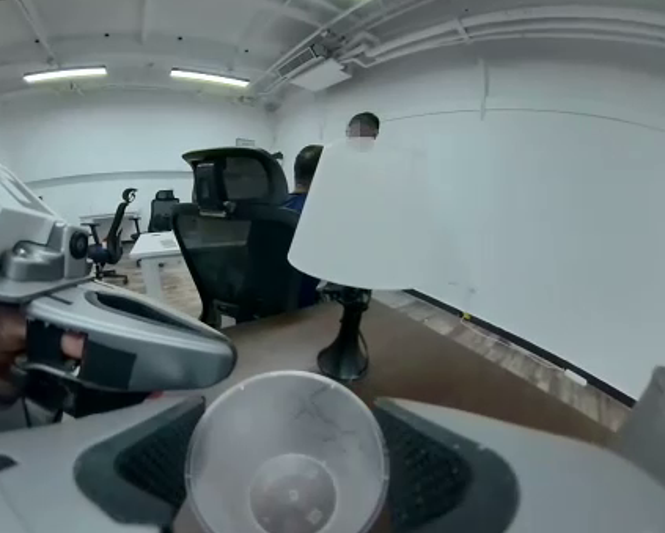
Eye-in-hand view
Operator: Find how much deeper the surface at column 91, row 255 is than the surface at column 173, row 238 in this image. Round it. Tell me briefly.
Robot: Roughly 0.4 m.
Operator: Give me the depth of the surface at column 469, row 225. Round it. Tell me briefly.
Robot: 2.3 m.
Operator: Which of these two is further from the camera: the surface at column 137, row 258, the surface at column 318, row 261? Tell me briefly.
Robot: I think the surface at column 137, row 258.
Operator: Estimate the camera's range to the surface at column 406, row 102. Round it. Tell me briefly.
Robot: About 2.6 m from the camera.
